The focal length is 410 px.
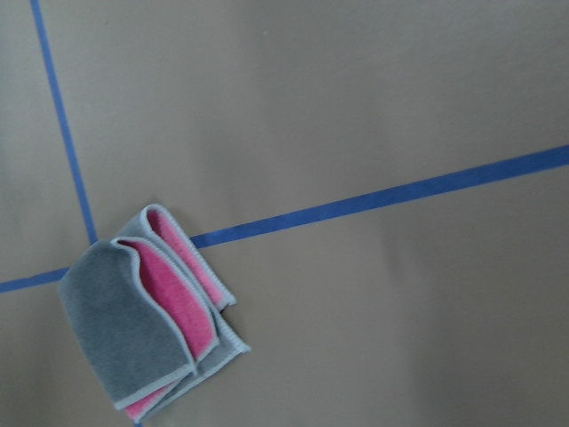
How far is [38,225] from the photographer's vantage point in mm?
381

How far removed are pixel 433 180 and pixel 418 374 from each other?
117 millimetres

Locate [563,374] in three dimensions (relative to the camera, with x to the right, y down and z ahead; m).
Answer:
(0.148, 0.086, 0.217)

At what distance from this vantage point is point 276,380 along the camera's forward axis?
289mm

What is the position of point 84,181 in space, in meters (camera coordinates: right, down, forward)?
(-0.172, -0.026, 0.352)

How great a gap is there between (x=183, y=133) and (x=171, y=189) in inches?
1.70

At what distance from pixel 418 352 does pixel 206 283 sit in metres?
0.152

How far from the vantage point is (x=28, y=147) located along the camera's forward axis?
37.9cm

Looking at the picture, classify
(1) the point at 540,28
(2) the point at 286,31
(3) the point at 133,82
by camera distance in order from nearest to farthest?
1. (1) the point at 540,28
2. (2) the point at 286,31
3. (3) the point at 133,82

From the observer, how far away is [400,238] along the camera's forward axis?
24.6 cm

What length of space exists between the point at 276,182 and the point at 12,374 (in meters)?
0.357

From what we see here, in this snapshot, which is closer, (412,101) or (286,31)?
(412,101)

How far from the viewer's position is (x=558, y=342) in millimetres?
216

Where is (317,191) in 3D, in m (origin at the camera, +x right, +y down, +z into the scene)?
(0.021, -0.013, 0.265)

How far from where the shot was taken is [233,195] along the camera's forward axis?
29.2cm

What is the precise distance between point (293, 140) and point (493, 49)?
12.4 centimetres

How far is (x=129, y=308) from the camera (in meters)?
0.316

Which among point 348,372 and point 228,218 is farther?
point 228,218

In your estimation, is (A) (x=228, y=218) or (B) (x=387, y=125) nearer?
(B) (x=387, y=125)

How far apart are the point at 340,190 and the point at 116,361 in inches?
8.85

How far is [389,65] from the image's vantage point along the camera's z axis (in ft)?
0.790

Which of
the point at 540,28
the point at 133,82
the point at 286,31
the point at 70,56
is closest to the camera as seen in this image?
the point at 540,28

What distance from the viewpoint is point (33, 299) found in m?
0.392
